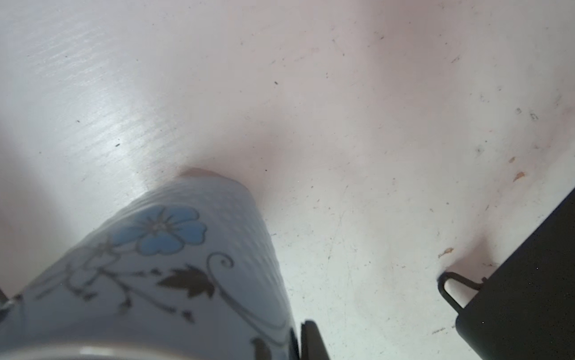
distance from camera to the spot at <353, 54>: 16cm
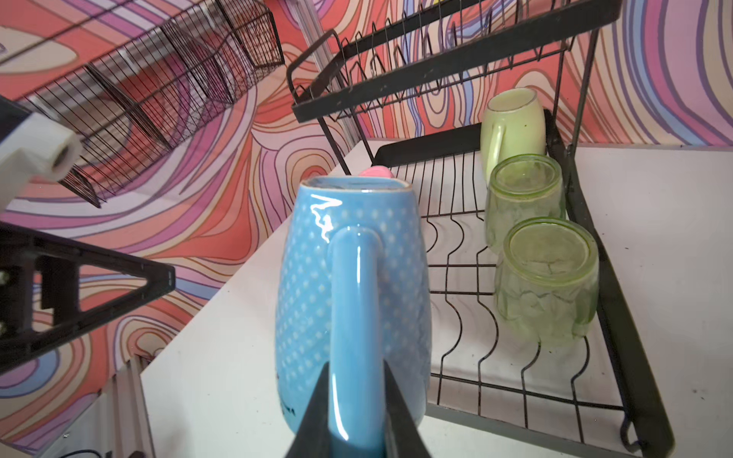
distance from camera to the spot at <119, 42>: 40cm
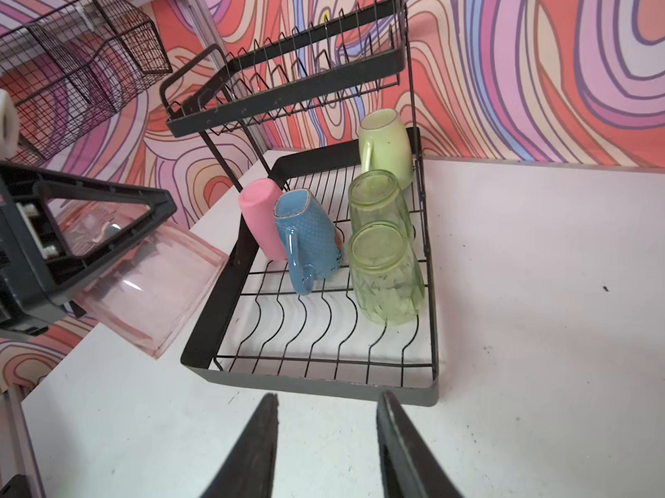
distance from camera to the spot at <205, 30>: 62cm
